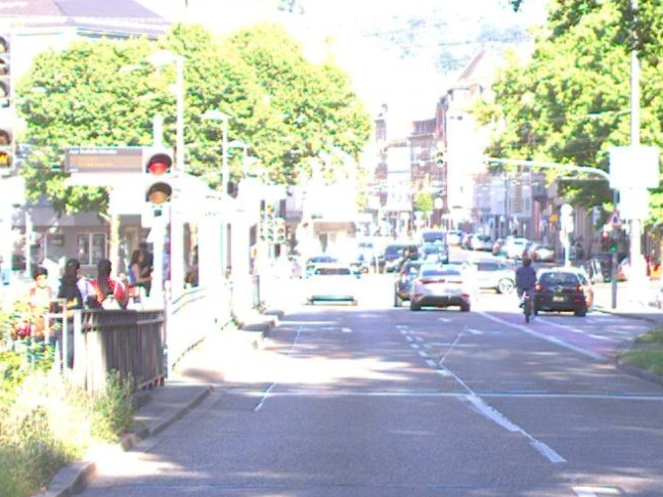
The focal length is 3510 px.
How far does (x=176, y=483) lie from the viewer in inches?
931

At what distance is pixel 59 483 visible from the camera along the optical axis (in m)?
21.8

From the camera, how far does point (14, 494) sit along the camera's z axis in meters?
19.9

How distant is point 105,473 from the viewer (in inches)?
919

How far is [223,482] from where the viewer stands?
23.7 metres

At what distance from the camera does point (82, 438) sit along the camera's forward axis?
24140 mm
